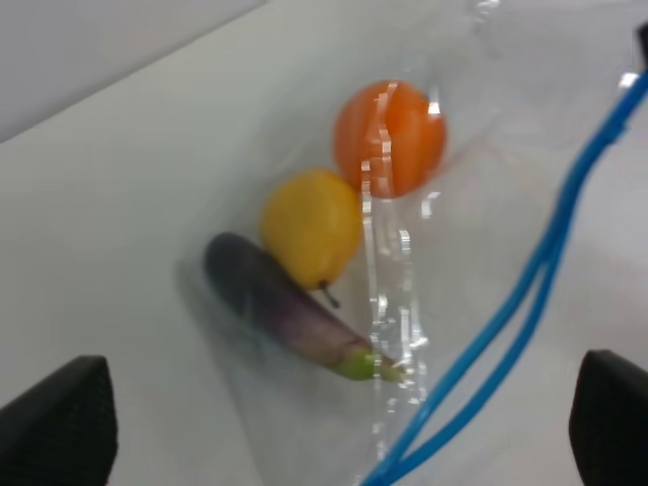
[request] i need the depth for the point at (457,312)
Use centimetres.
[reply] That's 41.7 centimeters.
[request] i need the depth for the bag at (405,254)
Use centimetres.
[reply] That's 44.4 centimeters.
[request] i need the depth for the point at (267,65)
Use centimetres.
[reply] That's 56.6 centimeters.
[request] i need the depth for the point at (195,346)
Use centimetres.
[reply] That's 42.6 centimeters.
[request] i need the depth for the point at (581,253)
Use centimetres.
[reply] That's 42.8 centimeters.
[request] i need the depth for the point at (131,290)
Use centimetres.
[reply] That's 45.6 centimeters.
